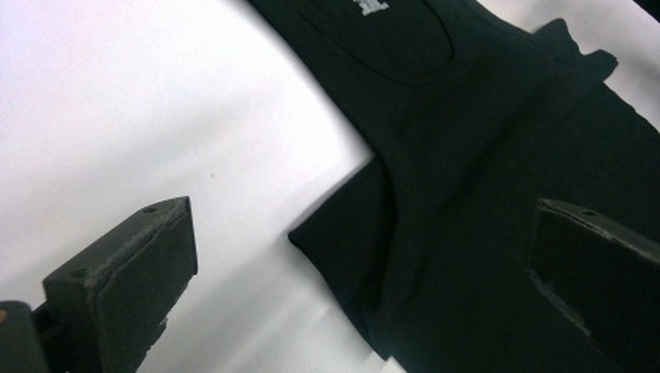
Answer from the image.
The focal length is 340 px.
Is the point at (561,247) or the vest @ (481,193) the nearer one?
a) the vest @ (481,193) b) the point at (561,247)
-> b
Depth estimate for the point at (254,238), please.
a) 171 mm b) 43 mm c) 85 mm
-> a
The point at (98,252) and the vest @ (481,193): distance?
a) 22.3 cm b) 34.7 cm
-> a
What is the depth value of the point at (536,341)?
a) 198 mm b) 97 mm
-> a
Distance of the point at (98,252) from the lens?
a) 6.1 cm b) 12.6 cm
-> a
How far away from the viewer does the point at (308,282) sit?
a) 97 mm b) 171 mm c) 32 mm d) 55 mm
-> b
